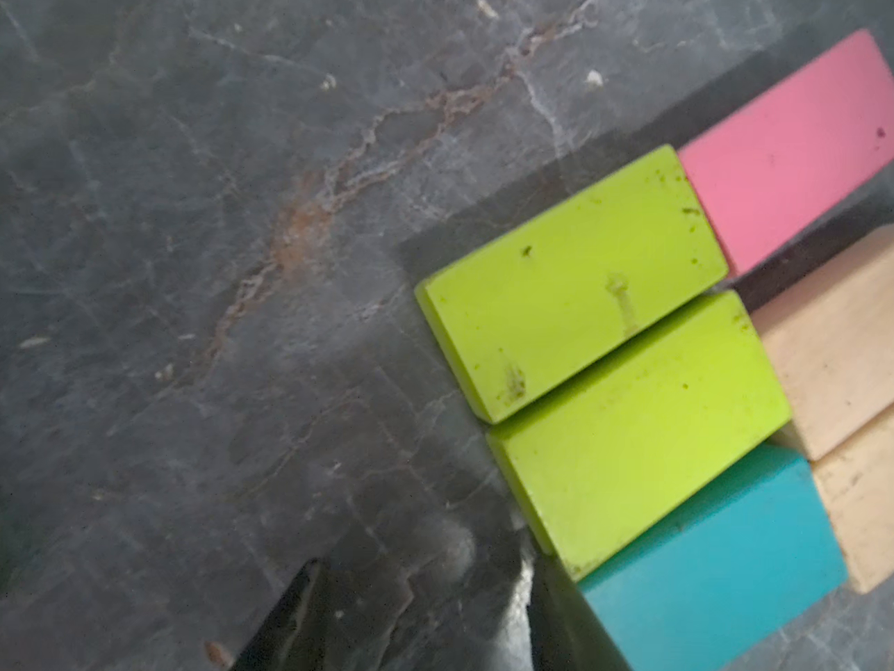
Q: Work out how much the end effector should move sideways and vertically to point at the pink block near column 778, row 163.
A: 0.078 metres right and 0.072 metres up in the end effector's frame.
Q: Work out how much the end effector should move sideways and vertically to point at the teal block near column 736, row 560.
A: 0.065 metres right and 0.003 metres up in the end effector's frame.
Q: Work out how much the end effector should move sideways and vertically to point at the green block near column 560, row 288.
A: 0.027 metres right and 0.053 metres up in the end effector's frame.
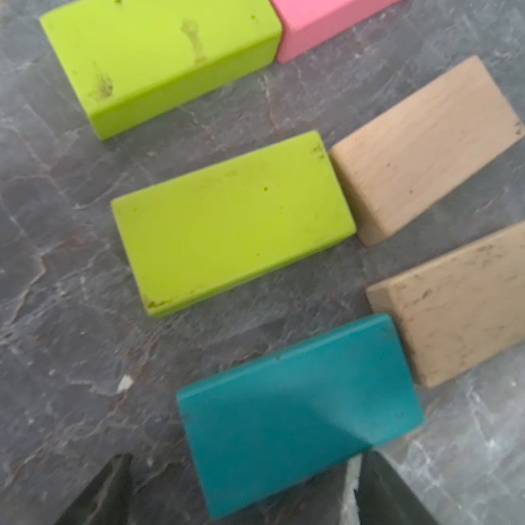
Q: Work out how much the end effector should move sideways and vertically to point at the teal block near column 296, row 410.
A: 0.014 metres right and 0.017 metres up in the end effector's frame.
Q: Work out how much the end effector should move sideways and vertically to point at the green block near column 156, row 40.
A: 0.023 metres left and 0.097 metres up in the end effector's frame.
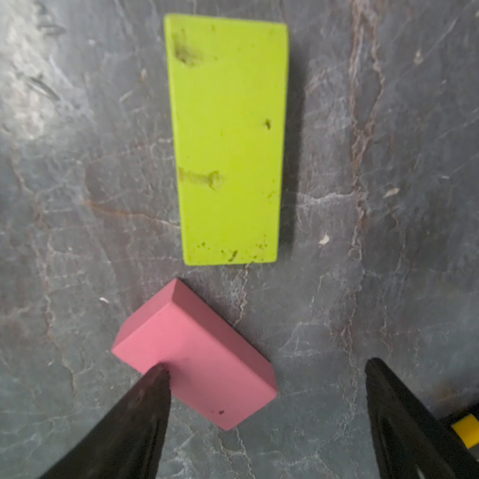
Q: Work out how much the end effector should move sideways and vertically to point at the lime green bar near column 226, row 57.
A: 0.010 metres left and 0.094 metres up in the end effector's frame.
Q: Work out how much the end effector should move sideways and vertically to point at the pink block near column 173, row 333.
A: 0.031 metres left and 0.019 metres up in the end effector's frame.
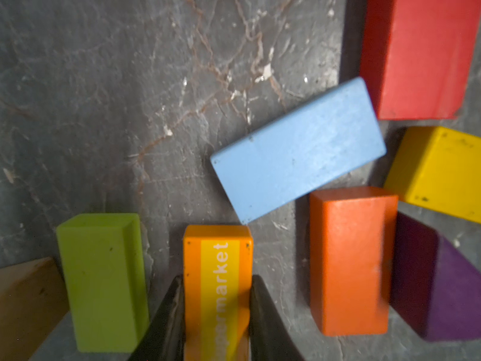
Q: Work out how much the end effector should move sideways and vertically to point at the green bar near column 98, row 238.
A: 0.051 metres left and 0.027 metres up in the end effector's frame.
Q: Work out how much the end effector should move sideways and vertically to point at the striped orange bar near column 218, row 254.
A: 0.000 metres right and 0.024 metres up in the end effector's frame.
